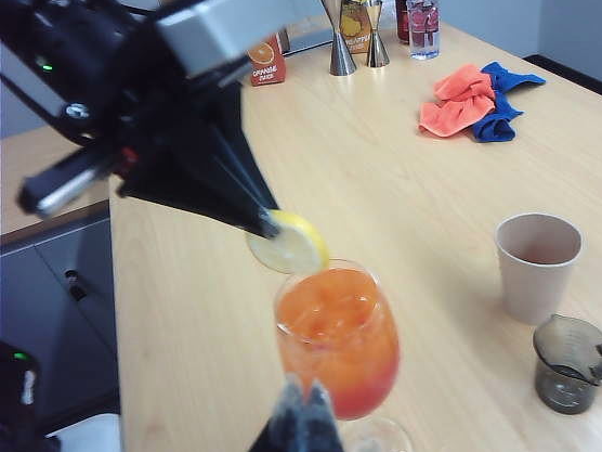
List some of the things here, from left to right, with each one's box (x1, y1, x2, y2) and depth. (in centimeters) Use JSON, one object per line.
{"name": "metal jigger", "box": [363, 0, 390, 67], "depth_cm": 105.2}
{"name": "orange cloth", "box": [419, 64, 495, 137], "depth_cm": 80.1}
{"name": "blue cloth", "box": [472, 62, 546, 142], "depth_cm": 75.4}
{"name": "paper cup", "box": [495, 212, 583, 325], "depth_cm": 49.6}

